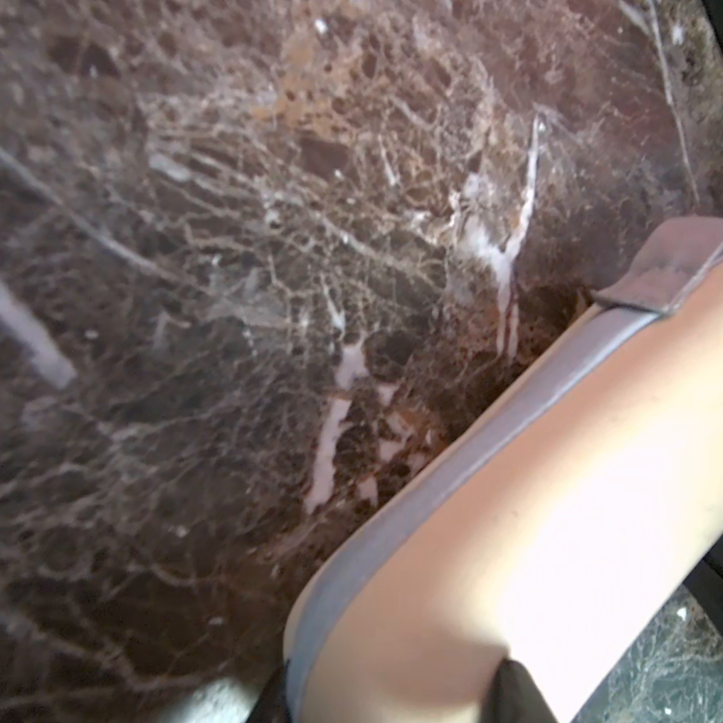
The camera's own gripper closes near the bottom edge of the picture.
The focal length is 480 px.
**Forward distance along the gripper's axis, fingertips to the beige sleeve (millimetres)? Don't use digits.**
Ten millimetres.

**left/right + up/down from the gripper's centerline to the beige sleeve
I need it in millimetres. Don't use digits.**
Right: thirty-three millimetres, up: twenty-four millimetres.

